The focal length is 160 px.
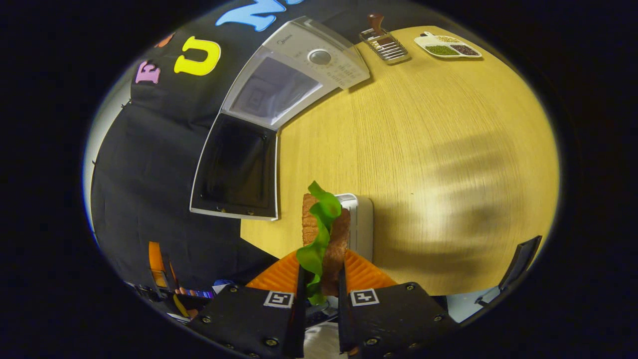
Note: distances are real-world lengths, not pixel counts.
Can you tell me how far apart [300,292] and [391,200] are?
18.7 centimetres

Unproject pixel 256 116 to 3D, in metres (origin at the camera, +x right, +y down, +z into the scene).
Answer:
(-0.206, -0.244, 0.452)

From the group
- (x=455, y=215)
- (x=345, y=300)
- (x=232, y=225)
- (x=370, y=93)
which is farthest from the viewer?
(x=232, y=225)

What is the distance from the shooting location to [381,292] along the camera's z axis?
61 millimetres

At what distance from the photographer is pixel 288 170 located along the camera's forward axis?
0.424 meters

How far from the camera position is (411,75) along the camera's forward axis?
0.671ft

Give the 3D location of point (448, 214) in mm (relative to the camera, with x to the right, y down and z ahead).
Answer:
(160, 45, 149)

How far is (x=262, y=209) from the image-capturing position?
0.373m

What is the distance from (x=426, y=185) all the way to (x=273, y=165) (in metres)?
0.389

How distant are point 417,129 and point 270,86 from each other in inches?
14.47

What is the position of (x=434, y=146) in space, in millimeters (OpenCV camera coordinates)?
(159, -58, 176)

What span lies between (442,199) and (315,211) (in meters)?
0.165

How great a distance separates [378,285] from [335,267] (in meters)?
0.037

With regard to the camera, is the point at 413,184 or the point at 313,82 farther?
the point at 313,82

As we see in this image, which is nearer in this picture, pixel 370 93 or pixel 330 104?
pixel 370 93

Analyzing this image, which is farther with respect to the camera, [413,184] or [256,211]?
[256,211]

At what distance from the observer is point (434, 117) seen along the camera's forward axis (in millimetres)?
177

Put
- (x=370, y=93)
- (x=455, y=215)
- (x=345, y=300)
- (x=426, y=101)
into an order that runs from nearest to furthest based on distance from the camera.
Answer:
1. (x=345, y=300)
2. (x=455, y=215)
3. (x=426, y=101)
4. (x=370, y=93)

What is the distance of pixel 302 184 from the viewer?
366mm

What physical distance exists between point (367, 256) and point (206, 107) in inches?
45.33

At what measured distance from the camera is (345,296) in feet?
0.224

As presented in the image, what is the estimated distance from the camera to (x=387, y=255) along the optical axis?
197 mm

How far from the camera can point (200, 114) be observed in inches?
29.74
